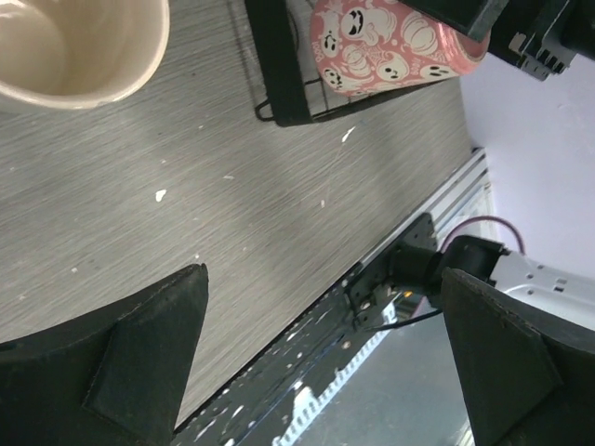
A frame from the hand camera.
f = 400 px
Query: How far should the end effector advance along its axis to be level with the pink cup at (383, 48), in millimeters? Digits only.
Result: 197
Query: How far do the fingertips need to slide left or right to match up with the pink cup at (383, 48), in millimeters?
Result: right 41
